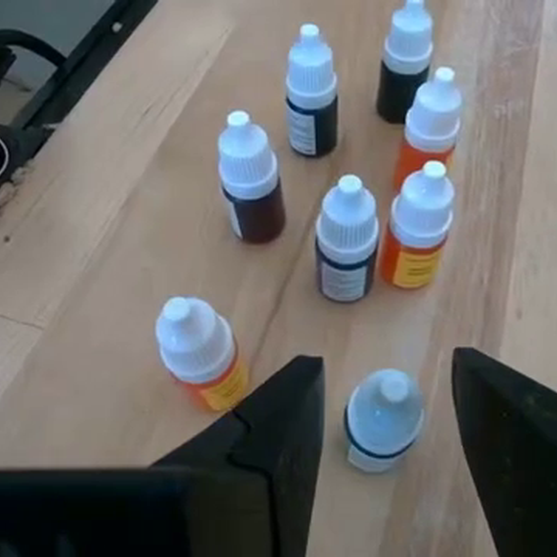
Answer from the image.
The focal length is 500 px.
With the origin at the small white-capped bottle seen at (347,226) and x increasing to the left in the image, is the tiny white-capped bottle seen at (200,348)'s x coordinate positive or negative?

positive

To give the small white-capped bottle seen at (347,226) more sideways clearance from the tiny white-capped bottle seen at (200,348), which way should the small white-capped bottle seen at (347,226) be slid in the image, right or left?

right

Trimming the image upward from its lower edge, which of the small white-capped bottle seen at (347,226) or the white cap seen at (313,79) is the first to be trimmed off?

the small white-capped bottle

